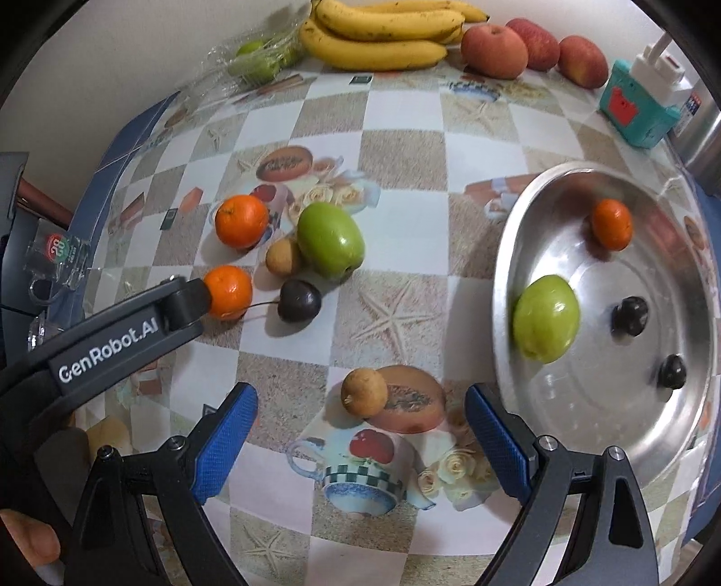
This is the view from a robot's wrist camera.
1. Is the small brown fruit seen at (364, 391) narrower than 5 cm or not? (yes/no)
yes
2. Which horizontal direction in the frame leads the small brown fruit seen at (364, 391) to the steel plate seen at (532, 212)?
right
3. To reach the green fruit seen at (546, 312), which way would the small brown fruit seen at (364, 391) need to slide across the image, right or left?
right
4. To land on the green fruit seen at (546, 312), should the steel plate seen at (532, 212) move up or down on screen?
down
